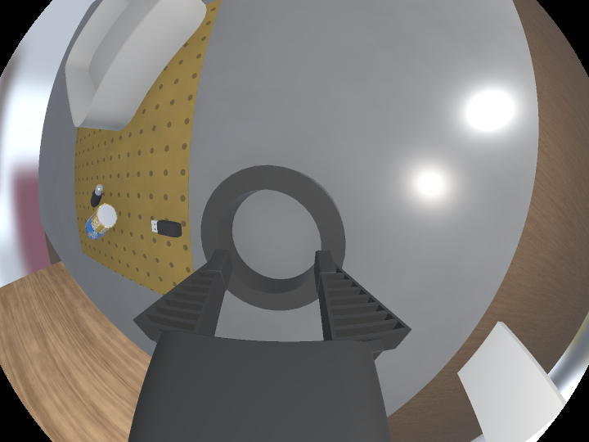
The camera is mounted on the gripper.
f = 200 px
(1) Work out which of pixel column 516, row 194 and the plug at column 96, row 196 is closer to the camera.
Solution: Measured from the camera, the closer of pixel column 516, row 194 and the plug at column 96, row 196 is pixel column 516, row 194.
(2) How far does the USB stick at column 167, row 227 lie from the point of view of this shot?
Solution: The USB stick at column 167, row 227 is at a depth of 16.9 cm.
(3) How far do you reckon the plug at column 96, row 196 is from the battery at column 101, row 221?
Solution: The plug at column 96, row 196 and the battery at column 101, row 221 are 5.6 cm apart.
